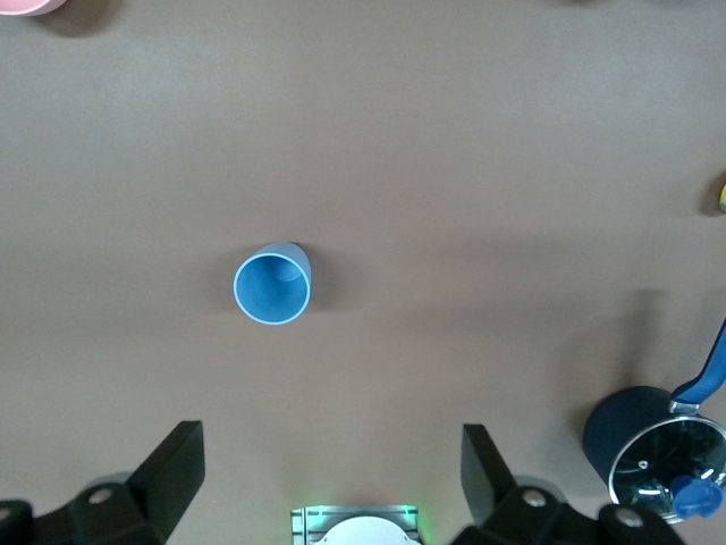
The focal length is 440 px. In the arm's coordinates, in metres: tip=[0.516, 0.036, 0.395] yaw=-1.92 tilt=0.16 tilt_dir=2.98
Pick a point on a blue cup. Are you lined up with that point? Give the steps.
Blue cup: at (273, 283)
Spot straight below the gripper: (343, 236)
Gap right in the image ≈ -0.088 m
Gap up in the image ≈ -0.054 m
Image right, in the arm's axes = (cos(yaw), sin(yaw)) = (cos(-1.92), sin(-1.92)) = (-0.342, -0.940)
Image up, in the arm's axes = (-sin(yaw), cos(yaw)) = (0.940, -0.342)
Move = gap right * image right + gap up * image up = -0.088 * (-0.342, -0.940) + (-0.054) * (0.940, -0.342) = (-0.021, 0.101) m
Target = tip + move = (0.516, 0.036) + (-0.021, 0.101) = (0.495, 0.137) m
Distance to move = sqrt((-0.021)^2 + 0.101^2) = 0.103 m
Lined up (within 0.02 m)? 0.103 >= 0.02, so no
